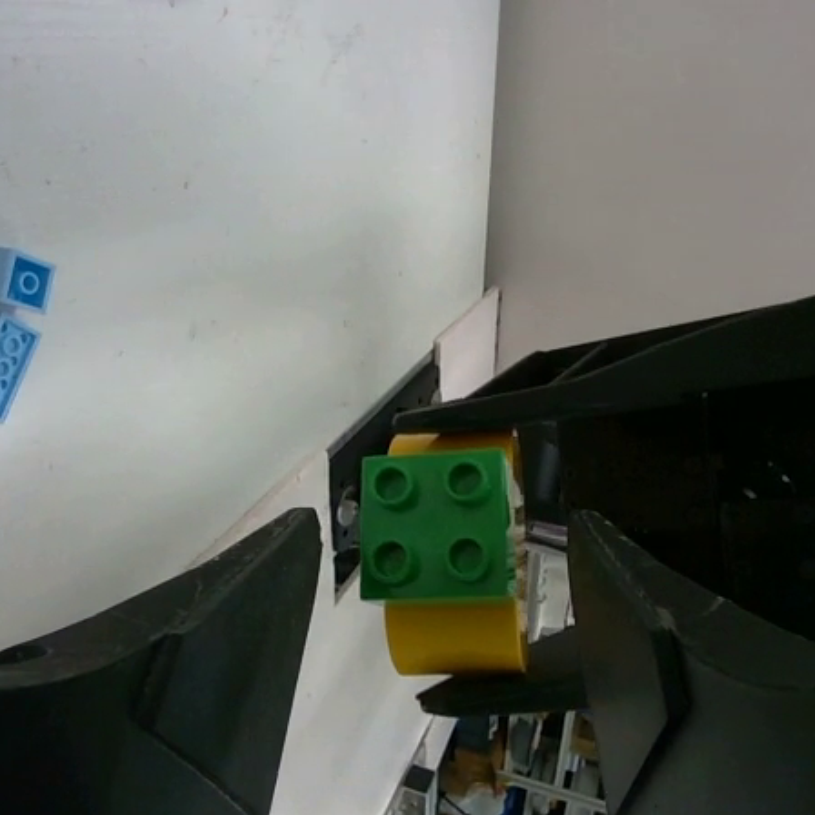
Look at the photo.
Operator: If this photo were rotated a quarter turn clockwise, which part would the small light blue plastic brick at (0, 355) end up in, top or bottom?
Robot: Top.
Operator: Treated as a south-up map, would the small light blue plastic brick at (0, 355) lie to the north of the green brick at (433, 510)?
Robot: No.
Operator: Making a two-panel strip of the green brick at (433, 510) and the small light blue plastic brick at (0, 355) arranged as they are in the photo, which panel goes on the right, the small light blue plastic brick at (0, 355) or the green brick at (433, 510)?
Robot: The green brick.
